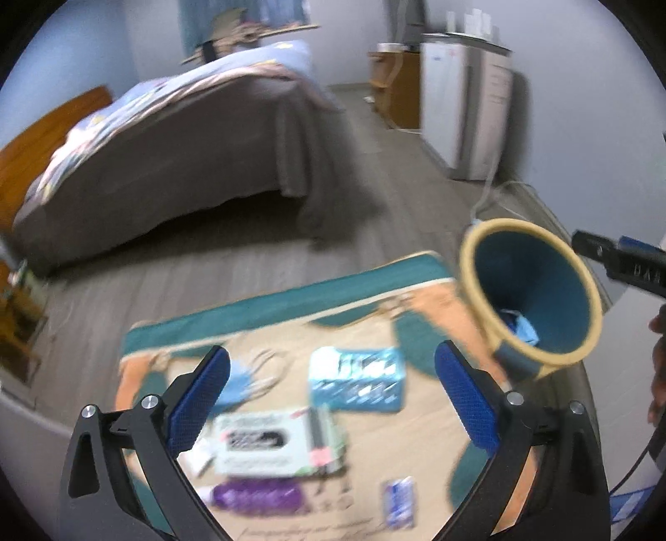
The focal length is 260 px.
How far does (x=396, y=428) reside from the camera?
8.71 inches

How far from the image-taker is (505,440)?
0.046 metres

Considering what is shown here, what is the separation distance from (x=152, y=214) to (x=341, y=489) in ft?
3.001

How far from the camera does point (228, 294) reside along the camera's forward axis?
65.3cm

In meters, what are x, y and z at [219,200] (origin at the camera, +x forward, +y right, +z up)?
(0.695, -0.343, 0.222)

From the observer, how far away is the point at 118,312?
0.648 metres

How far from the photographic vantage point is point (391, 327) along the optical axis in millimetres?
290

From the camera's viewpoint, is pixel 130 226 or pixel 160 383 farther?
pixel 130 226

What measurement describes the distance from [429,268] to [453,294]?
0.051m

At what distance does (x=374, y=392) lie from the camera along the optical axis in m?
0.242

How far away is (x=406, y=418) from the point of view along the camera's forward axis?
225mm

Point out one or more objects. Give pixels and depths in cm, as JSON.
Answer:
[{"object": "bed", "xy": [175, 167], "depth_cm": 60.0}]

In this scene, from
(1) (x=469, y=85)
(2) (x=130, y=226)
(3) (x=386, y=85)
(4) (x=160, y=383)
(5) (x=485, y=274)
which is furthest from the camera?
(3) (x=386, y=85)

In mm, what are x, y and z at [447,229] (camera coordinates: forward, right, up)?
(734, 354, 141)

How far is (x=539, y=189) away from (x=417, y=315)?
2.783 ft

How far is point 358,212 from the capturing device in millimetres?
817

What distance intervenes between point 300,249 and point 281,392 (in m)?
0.514

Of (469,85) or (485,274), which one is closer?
(485,274)
